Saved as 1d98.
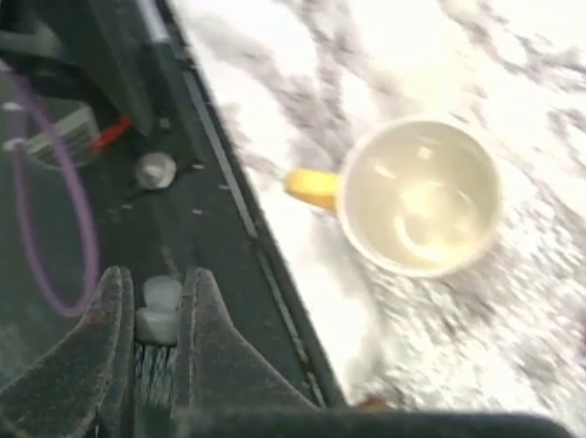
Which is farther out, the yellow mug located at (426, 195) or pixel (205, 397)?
The yellow mug located at (426, 195) sits farther back.
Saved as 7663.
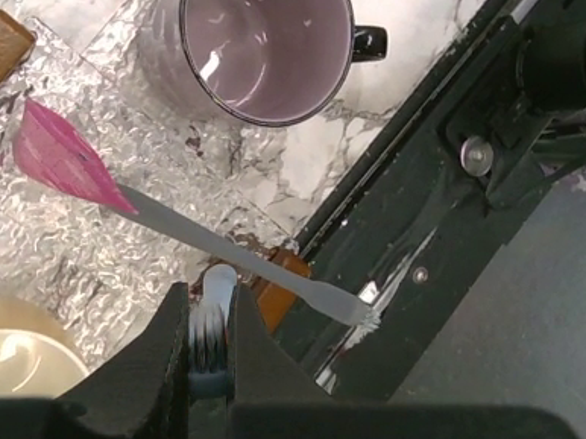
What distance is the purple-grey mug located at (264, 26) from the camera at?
Approximately 13.7 inches.
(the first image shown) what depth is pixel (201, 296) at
The depth is 4.7 inches.
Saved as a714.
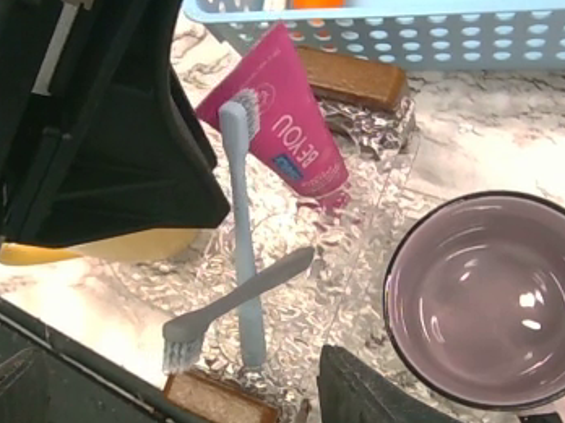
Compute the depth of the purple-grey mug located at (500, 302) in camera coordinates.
I'd say 13.5 inches.
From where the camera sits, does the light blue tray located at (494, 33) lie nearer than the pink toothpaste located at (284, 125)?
no
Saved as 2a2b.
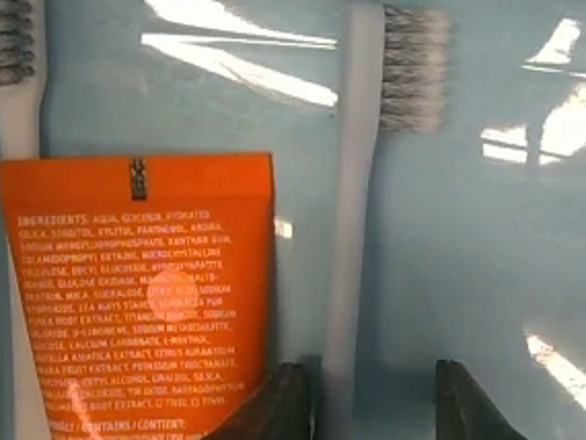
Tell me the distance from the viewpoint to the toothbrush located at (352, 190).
5.5 inches from the camera.
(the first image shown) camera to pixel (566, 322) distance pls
About 16.6 inches.
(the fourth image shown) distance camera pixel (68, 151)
Looks like 5.8 inches.
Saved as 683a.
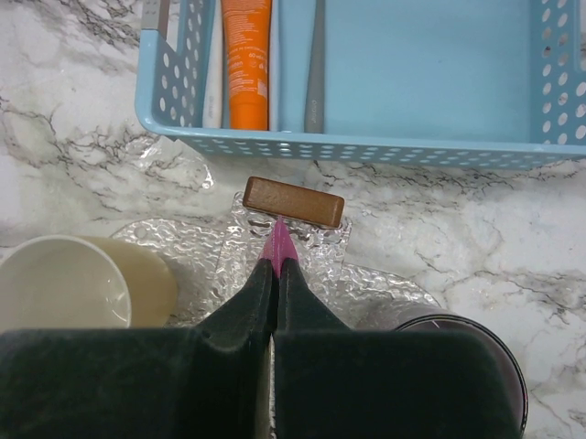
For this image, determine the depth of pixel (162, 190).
Looks like 11.5 inches.
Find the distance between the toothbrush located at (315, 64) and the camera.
Its depth is about 11.4 inches.
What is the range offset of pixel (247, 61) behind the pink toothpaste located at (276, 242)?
About 5.6 inches further away.
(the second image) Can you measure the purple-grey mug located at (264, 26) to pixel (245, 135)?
Approximately 2.6 inches.
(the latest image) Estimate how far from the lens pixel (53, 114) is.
11.8 inches.
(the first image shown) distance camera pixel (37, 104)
That's 21.5 inches.
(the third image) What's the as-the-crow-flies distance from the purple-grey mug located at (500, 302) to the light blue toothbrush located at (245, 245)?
Looks like 5.8 inches.
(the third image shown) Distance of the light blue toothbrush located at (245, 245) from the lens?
Its depth is about 11.1 inches.
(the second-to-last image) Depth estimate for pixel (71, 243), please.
Looks like 5.5 inches.
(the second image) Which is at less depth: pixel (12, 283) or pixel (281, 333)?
Pixel (12, 283).
